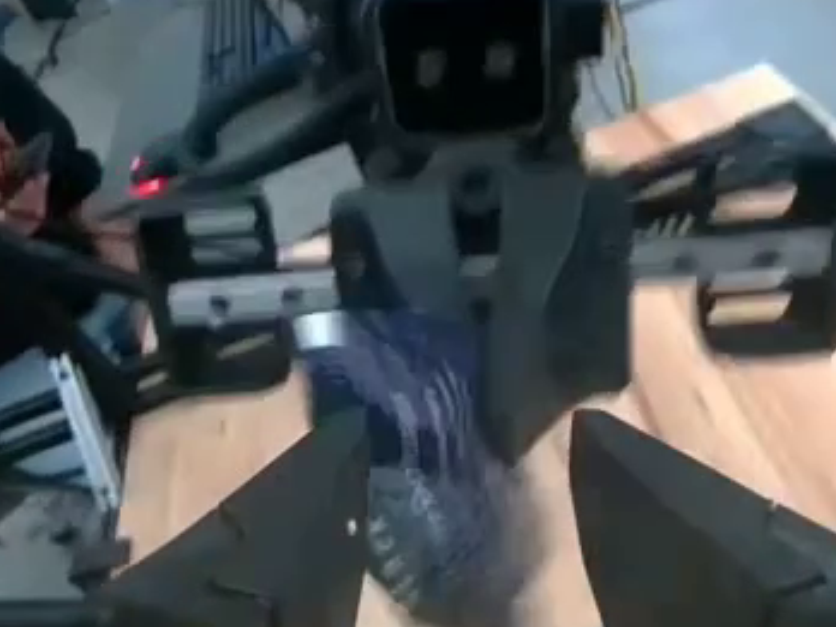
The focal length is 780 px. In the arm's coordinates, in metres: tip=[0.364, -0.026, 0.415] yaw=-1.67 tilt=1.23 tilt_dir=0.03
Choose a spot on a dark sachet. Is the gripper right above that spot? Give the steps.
Dark sachet: at (414, 424)
Going straight down, the gripper lands at: (533, 560)
Offset right in the image ≈ -0.014 m
Offset up in the image ≈ 0.019 m
Image right, in the arm's axes = (cos(yaw), sin(yaw)) = (cos(-1.67), sin(-1.67)) = (-0.099, -0.995)
Image up, in the arm's axes = (-sin(yaw), cos(yaw)) = (0.995, -0.099)
Move = offset right × image right + offset up × image up = -0.014 × (-0.099, -0.995) + 0.019 × (0.995, -0.099) = (0.020, 0.012) m
New position = tip + move = (0.364, -0.026) + (0.020, 0.012) = (0.384, -0.014) m
Length of the move = √(0.020² + 0.012²) = 0.023 m
Lined up (within 0.02 m)? 0.023 ≥ 0.02, so no
